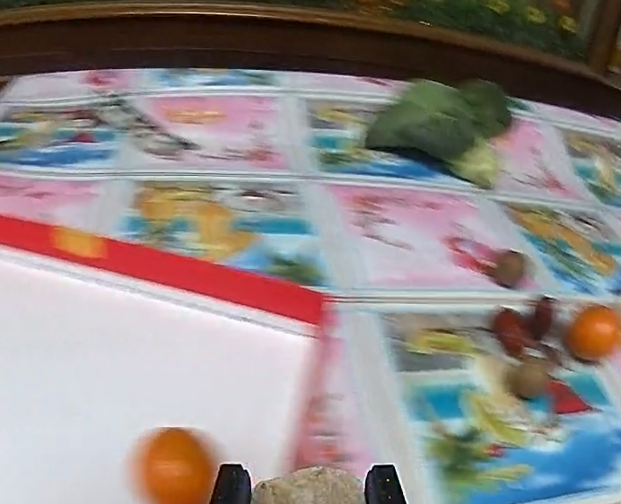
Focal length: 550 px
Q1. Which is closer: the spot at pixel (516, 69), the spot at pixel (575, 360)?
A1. That would be the spot at pixel (575, 360).

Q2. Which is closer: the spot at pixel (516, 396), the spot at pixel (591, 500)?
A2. That would be the spot at pixel (591, 500).

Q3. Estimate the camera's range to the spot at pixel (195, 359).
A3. Maybe 235 millimetres.

